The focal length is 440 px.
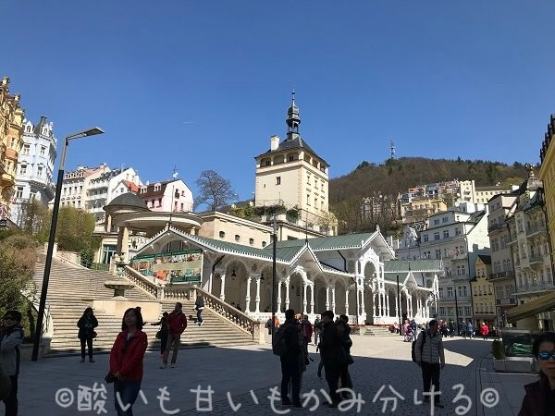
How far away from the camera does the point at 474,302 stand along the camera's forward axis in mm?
64438

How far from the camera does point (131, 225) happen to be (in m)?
42.7

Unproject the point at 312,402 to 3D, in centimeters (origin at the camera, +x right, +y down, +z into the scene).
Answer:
(68, 381, 867)

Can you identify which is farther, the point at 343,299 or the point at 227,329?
the point at 343,299

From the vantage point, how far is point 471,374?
45.0ft

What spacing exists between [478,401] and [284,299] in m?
30.2

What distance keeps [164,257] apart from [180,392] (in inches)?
907

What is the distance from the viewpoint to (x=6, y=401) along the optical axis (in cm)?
598

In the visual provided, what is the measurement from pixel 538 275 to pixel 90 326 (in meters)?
44.8

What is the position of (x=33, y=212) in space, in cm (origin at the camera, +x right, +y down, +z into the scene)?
(-2936, 50, 5334)

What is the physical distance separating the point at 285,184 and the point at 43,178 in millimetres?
42155

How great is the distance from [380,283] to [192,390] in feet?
123

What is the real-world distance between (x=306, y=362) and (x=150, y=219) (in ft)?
114

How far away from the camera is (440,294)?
71938 mm

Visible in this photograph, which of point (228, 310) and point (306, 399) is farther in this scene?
point (228, 310)

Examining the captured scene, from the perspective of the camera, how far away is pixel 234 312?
959 inches

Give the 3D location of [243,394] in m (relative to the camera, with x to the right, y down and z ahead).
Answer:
(-0.71, 3.92, 9.30)

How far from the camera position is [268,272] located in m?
34.8

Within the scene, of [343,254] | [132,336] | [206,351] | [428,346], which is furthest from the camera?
[343,254]

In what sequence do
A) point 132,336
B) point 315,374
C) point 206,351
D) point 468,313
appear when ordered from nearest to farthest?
point 132,336
point 315,374
point 206,351
point 468,313

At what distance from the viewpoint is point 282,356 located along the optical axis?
8.16 metres

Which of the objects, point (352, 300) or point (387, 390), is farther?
point (352, 300)

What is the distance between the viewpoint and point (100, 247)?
4938 cm
